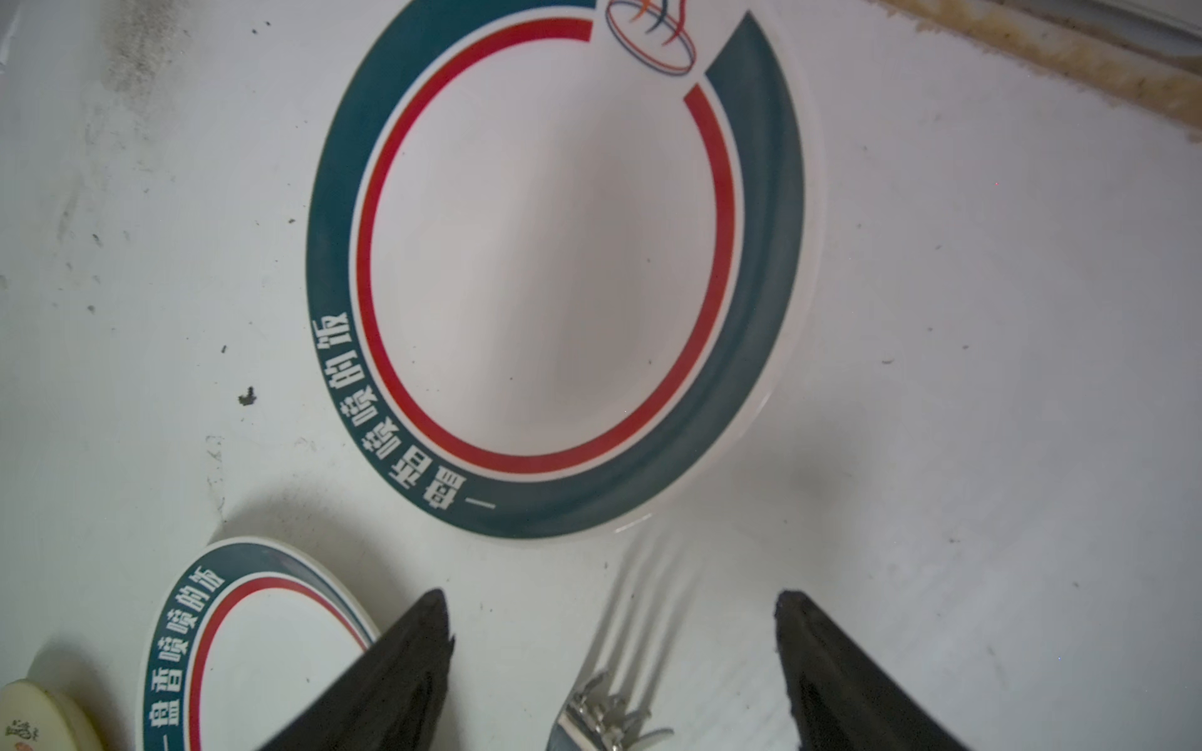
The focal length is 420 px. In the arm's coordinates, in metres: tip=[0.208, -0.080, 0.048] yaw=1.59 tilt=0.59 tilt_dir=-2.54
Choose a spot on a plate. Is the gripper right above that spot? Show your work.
Plate: pixel (565, 209)
Where the gripper would land: (648, 545)
Offset right in the picture ≈ -0.027 m
Offset up in the picture ≈ 0.102 m
Picture right, in the arm's axes = (cos(yaw), sin(yaw)) = (cos(1.59), sin(1.59)) = (-0.019, 1.000)
Picture up, in the arm's axes = (-sin(yaw), cos(yaw)) = (-1.000, -0.019)
Move = offset right · picture right + offset up · picture up = -0.027 · (-0.019, 1.000) + 0.102 · (-1.000, -0.019) = (-0.101, -0.029) m
New position = tip + move = (0.208, -0.080) + (-0.101, -0.029) = (0.107, -0.109) m
Distance to move = √((-0.101)² + (-0.029)²) = 0.105 m
Lined up (within 0.02 m)? 0.105 ≥ 0.02, so no
